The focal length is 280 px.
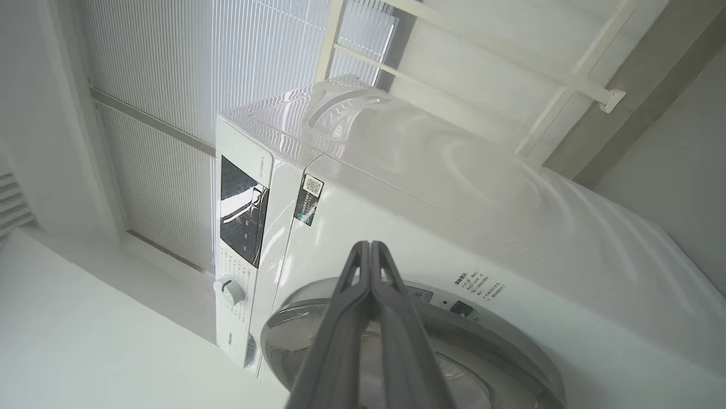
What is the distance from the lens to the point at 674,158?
27.10 inches

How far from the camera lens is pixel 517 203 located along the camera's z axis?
0.43 m

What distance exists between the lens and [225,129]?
1.066 feet

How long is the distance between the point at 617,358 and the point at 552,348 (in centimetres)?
6.4

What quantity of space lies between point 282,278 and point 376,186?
0.20 m

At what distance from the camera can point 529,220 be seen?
15.31 inches

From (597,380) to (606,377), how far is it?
0.036 feet

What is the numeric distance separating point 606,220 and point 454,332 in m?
0.44

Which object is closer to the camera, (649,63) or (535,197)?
(535,197)

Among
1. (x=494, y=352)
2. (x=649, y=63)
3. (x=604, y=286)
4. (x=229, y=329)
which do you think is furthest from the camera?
(x=649, y=63)

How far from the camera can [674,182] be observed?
660 millimetres

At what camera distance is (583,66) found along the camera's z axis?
0.90m

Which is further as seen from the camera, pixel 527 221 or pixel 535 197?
pixel 535 197

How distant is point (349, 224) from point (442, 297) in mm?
142

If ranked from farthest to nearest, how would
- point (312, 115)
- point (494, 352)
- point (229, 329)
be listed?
point (229, 329), point (312, 115), point (494, 352)

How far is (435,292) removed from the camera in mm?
332

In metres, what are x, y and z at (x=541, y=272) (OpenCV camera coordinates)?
(0.193, 0.050, 0.298)

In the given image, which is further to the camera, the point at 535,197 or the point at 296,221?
the point at 535,197

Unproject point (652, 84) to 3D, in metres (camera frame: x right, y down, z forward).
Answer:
(0.855, -0.418, 0.772)

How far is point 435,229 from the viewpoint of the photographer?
30.0 centimetres

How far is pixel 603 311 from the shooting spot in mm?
280

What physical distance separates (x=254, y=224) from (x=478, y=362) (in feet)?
1.04

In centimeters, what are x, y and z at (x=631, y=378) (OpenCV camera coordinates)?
(30.5, 17.1, 30.0)
